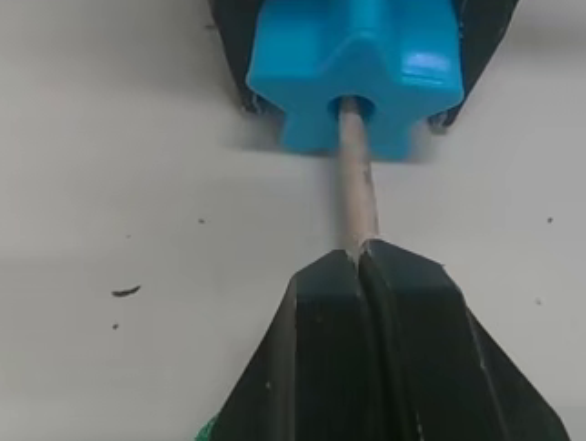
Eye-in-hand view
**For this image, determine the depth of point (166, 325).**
~11.5cm

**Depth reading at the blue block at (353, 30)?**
~10.6cm

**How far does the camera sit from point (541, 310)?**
~12.0cm

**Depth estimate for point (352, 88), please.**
~11.3cm

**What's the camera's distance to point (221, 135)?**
~13.0cm

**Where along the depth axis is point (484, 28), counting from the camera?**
~11.7cm

